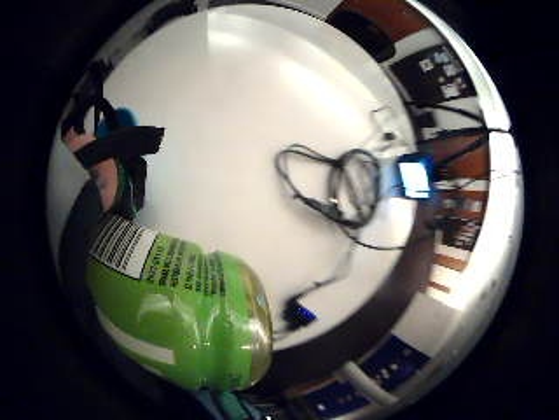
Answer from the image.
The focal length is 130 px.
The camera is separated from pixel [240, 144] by 186 millimetres.
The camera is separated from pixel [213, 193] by 177 millimetres.
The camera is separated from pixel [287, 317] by 227 millimetres.
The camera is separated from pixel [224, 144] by 179 millimetres.
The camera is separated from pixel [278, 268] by 218 millimetres.
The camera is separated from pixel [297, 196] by 206 millimetres.
